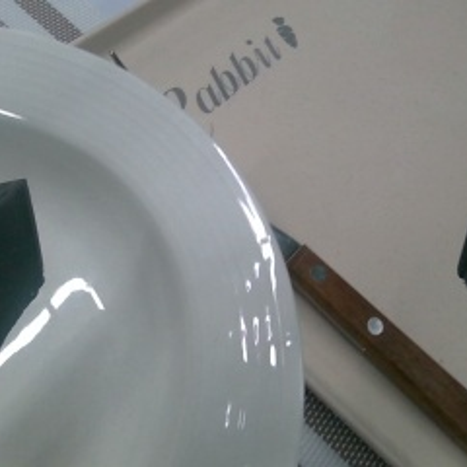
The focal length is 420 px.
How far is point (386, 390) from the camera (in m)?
0.15
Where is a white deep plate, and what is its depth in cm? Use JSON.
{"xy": [144, 374], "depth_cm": 13.3}
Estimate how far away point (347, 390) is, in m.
0.15
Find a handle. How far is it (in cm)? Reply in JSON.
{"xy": [460, 413], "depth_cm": 14.2}
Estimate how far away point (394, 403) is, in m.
0.15
